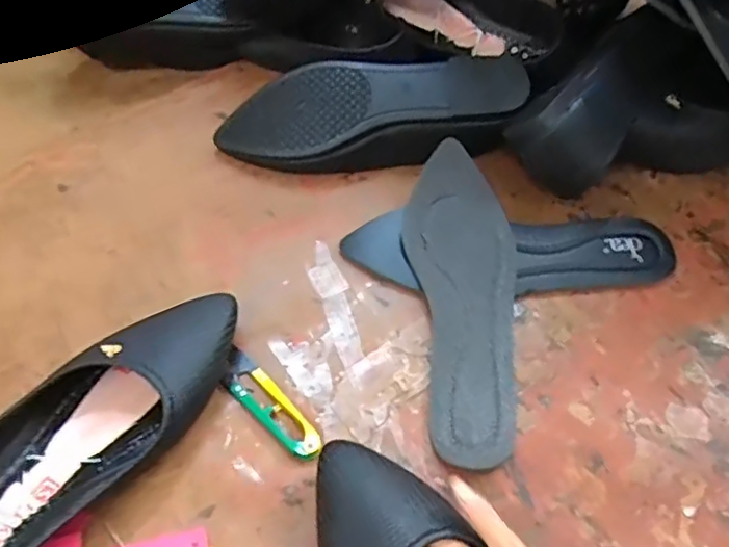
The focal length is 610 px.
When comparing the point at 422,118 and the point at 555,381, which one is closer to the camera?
the point at 555,381

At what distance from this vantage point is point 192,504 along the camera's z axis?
35.1 cm

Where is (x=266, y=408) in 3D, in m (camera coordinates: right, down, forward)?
(-0.061, 0.084, 0.384)

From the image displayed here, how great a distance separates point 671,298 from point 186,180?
381 mm

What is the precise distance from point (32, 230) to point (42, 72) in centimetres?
19.8

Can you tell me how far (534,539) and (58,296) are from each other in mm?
349

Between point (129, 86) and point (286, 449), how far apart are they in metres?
0.386

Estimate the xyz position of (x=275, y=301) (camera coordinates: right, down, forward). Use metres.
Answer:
(-0.063, 0.020, 0.436)

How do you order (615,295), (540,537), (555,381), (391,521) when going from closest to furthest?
(391,521) → (540,537) → (555,381) → (615,295)

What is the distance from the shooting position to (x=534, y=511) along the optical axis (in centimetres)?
35.8

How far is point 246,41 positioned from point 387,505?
1.460 feet

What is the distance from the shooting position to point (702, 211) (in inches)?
19.43

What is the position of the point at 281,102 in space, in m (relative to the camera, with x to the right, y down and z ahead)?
(-0.068, -0.140, 0.502)

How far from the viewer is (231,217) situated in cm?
47.3

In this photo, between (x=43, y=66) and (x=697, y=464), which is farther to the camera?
(x=43, y=66)

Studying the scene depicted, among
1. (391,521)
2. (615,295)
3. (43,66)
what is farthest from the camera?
(43,66)

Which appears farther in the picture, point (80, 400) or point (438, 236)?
point (438, 236)

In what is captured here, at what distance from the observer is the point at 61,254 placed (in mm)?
453

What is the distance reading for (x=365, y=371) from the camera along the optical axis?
0.405 meters

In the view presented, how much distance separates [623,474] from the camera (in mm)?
371

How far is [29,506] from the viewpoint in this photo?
33.7 cm

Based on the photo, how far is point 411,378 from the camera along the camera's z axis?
1.321ft

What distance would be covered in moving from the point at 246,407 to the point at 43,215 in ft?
0.760
